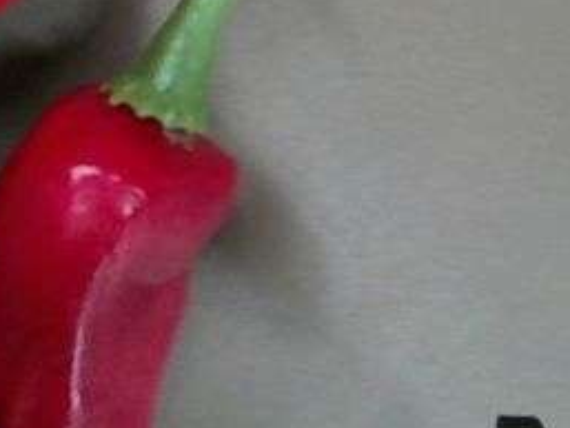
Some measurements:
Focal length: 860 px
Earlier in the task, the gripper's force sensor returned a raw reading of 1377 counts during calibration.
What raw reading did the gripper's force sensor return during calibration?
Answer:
The force sensor returned a raw reading of 1377 counts.
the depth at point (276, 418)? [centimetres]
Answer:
20.0
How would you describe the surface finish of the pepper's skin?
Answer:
Smooth and glossy, with bright highlights
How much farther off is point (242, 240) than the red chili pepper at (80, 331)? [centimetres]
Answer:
5.1
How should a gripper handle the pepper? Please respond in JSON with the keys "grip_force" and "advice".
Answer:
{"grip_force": "gentle", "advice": "Grasp the body lightly from both sides and avoid pulling on the stem."}
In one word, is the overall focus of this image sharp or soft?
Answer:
Soft
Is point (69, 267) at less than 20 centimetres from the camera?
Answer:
yep
